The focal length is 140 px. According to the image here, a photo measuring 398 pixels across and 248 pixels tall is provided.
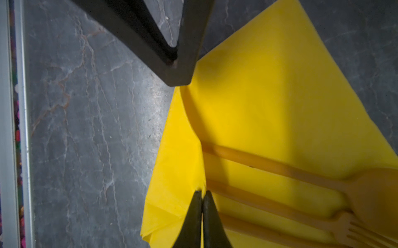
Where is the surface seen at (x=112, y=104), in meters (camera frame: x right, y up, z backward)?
(-0.083, 0.013, -0.130)

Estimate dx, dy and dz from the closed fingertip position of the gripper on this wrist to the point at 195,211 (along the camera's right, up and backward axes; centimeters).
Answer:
(-0.2, 0.5, 2.2)

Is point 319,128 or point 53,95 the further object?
point 53,95

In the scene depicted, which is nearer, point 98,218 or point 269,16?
point 269,16

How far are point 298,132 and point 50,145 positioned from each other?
228 mm

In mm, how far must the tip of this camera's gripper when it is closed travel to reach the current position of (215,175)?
25

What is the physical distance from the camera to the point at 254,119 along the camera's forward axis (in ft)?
0.37

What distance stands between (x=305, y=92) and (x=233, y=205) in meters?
0.10

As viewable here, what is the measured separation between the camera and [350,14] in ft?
0.34

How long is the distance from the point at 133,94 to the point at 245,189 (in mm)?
123

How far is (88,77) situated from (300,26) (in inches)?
7.43

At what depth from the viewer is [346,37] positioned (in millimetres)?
105

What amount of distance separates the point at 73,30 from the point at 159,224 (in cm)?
18.9

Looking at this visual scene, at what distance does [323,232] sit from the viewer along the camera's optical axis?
4.22 inches

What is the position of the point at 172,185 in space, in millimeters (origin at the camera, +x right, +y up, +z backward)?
(-25, -53, -118)

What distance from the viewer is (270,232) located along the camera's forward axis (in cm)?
11.1

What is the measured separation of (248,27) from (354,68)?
0.279 feet

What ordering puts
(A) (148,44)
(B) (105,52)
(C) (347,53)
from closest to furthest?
1. (A) (148,44)
2. (C) (347,53)
3. (B) (105,52)

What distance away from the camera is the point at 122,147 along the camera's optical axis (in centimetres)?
12.9

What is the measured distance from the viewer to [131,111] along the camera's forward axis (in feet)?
0.42

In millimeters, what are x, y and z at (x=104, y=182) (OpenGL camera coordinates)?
(-92, -56, -131)

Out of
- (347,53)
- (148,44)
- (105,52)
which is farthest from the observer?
(105,52)

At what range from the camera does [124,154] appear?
0.422ft

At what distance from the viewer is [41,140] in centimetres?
14.0

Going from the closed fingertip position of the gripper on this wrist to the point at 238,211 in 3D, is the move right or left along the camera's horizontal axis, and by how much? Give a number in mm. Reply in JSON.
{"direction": "right", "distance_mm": 31}

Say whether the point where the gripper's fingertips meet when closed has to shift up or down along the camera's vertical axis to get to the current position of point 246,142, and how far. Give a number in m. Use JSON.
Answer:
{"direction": "up", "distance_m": 0.033}
